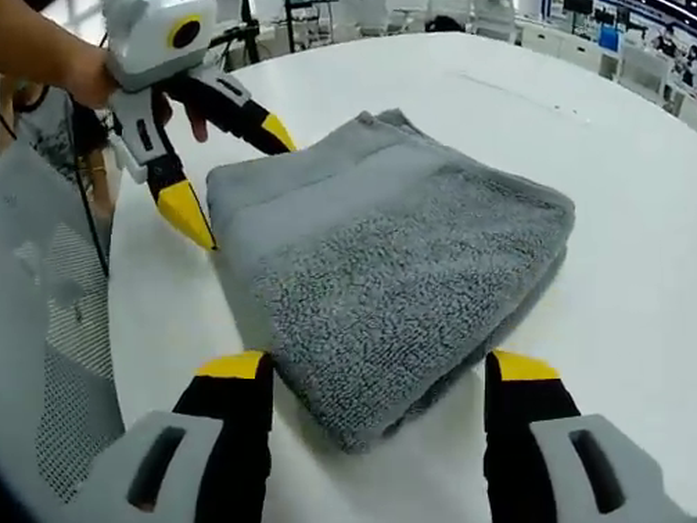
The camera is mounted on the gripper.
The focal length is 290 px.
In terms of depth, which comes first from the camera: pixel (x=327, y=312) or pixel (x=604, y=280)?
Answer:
Pixel (x=327, y=312)
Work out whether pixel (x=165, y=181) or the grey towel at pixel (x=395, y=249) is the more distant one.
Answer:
Pixel (x=165, y=181)
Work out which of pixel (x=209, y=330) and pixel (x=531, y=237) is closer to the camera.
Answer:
Pixel (x=531, y=237)
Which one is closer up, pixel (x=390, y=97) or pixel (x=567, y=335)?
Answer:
Pixel (x=567, y=335)
